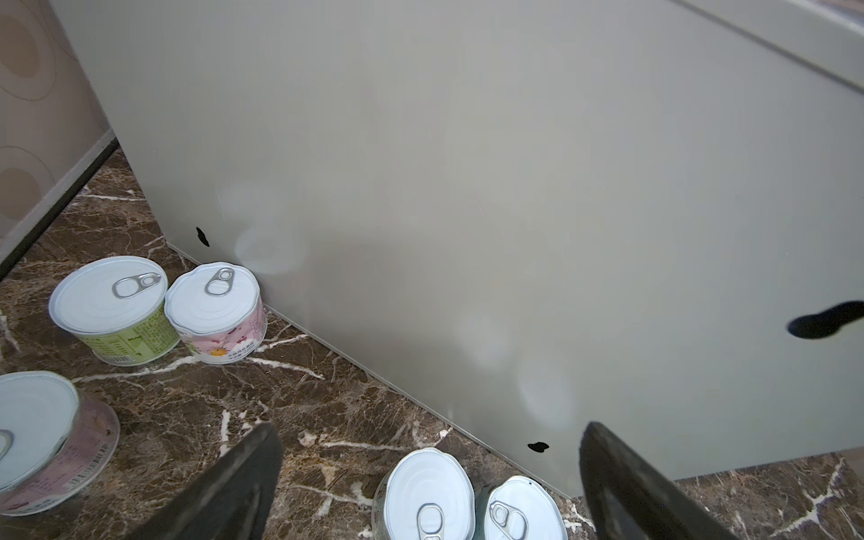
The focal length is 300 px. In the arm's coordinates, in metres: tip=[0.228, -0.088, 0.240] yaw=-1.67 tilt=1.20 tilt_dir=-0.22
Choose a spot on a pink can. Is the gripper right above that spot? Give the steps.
Pink can: pixel (214, 308)
Spot straight below the gripper: (346, 514)
Offset right in the image ≈ -0.148 m
Offset up in the image ≈ 0.137 m
Image right, in the arm's axes = (cos(yaw), sin(yaw)) = (cos(-1.67), sin(-1.67)) = (-0.099, -0.995)
Image up, in the arm's axes = (-sin(yaw), cos(yaw)) = (0.995, -0.099)
Move = offset right × image right + offset up × image up = -0.148 × (-0.099, -0.995) + 0.137 × (0.995, -0.099) = (0.151, 0.134) m
Target = tip + move = (0.228, -0.088) + (0.151, 0.134) = (0.379, 0.046) m
Distance to move = √(0.151² + 0.134²) = 0.202 m
Lined up (within 0.02 m)? 0.202 ≥ 0.02, so no
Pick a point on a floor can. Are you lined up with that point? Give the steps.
Floor can: pixel (517, 510)
Spot straight below the gripper: (346, 514)
Offset right in the image ≈ 0.133 m
Offset up in the image ≈ -0.001 m
Image right, in the arm's axes = (cos(yaw), sin(yaw)) = (cos(-1.67), sin(-1.67)) = (-0.099, -0.995)
Image up, in the arm's axes = (-sin(yaw), cos(yaw)) = (0.995, -0.099)
Move = offset right × image right + offset up × image up = 0.133 × (-0.099, -0.995) + (-0.001) × (0.995, -0.099) = (-0.014, -0.132) m
Target = tip + move = (0.228, -0.088) + (-0.014, -0.132) = (0.214, -0.220) m
Distance to move = √((-0.014)² + (-0.132)²) = 0.133 m
Lined up (within 0.02 m)? 0.133 ≥ 0.02, so no
